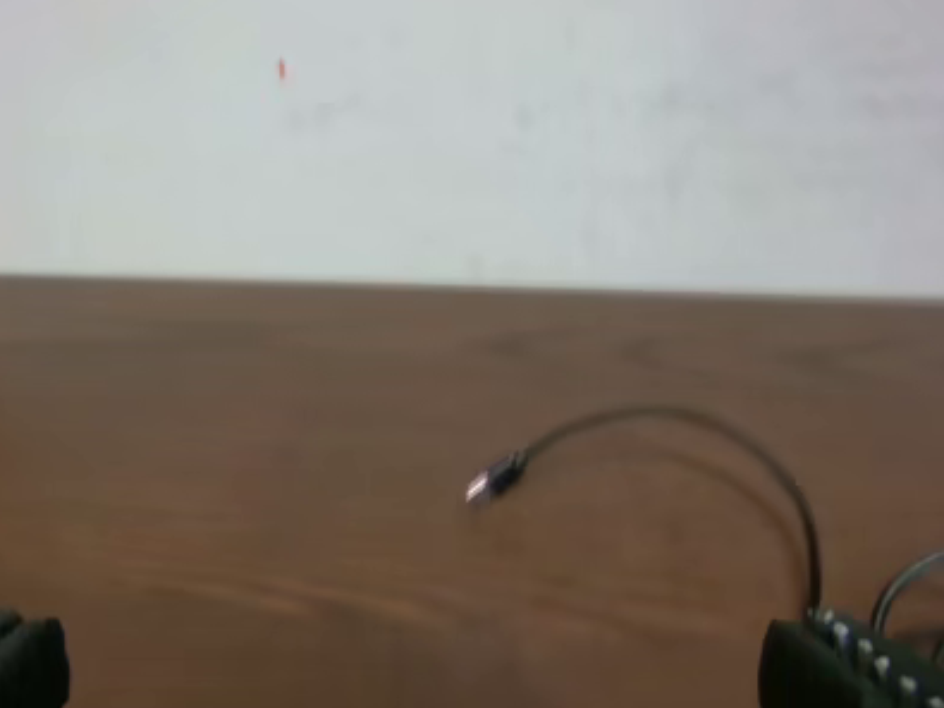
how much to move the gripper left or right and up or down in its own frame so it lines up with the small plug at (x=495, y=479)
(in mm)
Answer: right: 39, down: 147
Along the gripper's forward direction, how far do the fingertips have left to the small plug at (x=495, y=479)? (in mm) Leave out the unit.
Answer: 263
